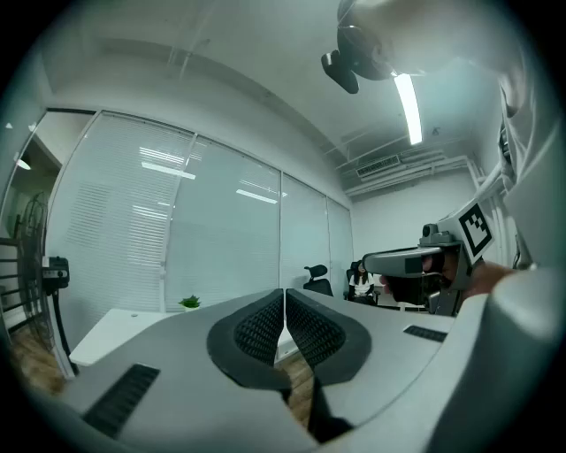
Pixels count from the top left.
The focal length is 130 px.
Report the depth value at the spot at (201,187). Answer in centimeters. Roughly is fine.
about 108cm
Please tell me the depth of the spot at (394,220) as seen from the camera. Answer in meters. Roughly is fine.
about 2.34m
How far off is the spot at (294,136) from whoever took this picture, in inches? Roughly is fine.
about 81in
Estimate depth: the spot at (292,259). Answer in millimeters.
about 1642mm
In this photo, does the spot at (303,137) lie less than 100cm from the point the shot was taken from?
no
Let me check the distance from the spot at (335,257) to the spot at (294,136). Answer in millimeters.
about 2244mm
